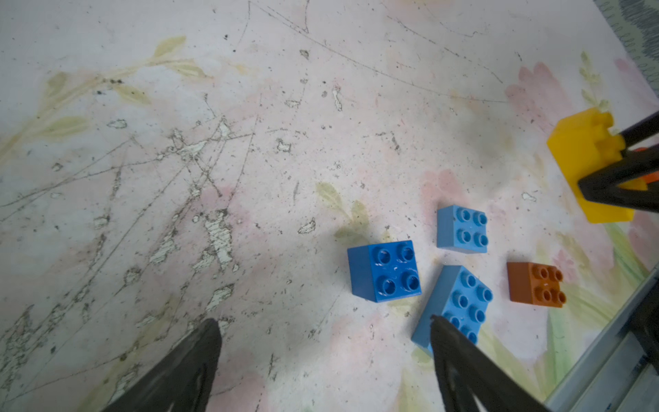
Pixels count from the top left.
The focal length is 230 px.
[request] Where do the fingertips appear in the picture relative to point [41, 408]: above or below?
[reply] In the picture, the fingertips are above point [41, 408].
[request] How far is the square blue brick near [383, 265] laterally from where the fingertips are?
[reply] 3.4 cm right to line up with the square blue brick near [383, 265].
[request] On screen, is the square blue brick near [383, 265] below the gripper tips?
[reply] No.
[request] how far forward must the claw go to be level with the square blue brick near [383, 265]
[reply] Looks like 4.4 cm.
